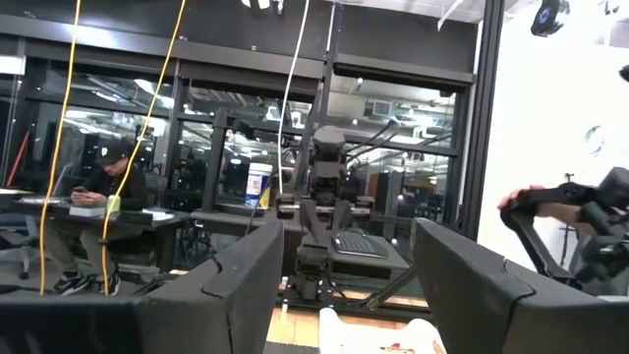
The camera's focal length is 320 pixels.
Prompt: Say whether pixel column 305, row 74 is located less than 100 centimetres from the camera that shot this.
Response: No

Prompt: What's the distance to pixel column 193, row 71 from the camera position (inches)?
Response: It's about 103.0 inches away.

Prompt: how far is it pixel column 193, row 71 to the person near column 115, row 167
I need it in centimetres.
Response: Close to 102.5 centimetres.

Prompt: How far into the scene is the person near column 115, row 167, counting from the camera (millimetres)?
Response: Looks like 2612 millimetres.

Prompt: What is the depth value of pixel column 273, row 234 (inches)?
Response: About 3.6 inches from the camera.

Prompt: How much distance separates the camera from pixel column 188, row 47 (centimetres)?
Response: Around 256.1 centimetres.

